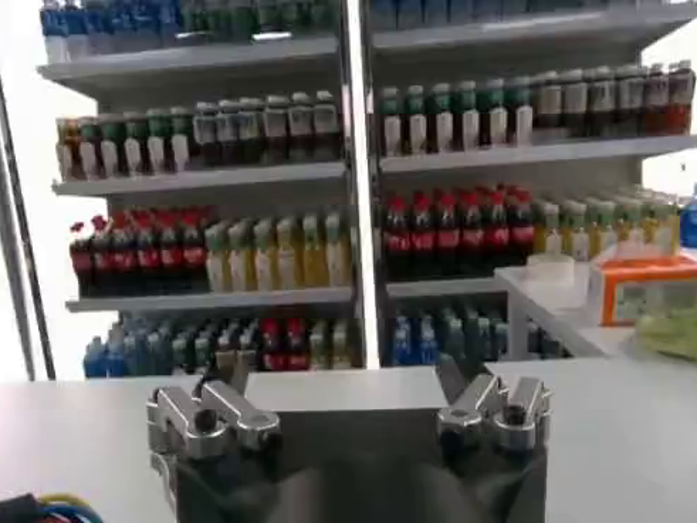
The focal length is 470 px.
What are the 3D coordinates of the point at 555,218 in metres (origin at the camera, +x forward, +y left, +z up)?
(1.334, -0.579, 0.121)

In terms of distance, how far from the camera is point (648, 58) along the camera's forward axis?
1.608m

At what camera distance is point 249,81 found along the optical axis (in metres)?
1.564

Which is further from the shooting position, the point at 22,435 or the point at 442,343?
the point at 442,343

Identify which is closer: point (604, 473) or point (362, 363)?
point (604, 473)

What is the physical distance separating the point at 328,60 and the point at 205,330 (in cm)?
92.6

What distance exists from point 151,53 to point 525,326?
124.5 cm

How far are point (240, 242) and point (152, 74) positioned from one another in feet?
1.894

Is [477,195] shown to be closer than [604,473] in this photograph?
No

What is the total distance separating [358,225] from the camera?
1.236 m

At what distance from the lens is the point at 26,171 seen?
6.741 feet

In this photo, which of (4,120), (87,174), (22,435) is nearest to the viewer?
(22,435)

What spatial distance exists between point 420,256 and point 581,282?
0.460m

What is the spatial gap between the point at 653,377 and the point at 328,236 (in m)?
0.927

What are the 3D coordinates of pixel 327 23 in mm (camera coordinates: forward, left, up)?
(1335, 62, 671)

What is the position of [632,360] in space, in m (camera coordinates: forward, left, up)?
(0.624, -0.373, -0.130)

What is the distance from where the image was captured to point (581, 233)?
1334 millimetres

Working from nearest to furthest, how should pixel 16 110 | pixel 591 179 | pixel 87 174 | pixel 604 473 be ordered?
pixel 604 473, pixel 87 174, pixel 591 179, pixel 16 110

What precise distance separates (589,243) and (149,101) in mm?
1503

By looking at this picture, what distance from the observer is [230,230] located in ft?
4.556

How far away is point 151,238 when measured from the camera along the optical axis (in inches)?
55.20

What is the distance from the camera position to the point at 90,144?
138.2 cm

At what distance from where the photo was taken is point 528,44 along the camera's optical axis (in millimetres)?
1388
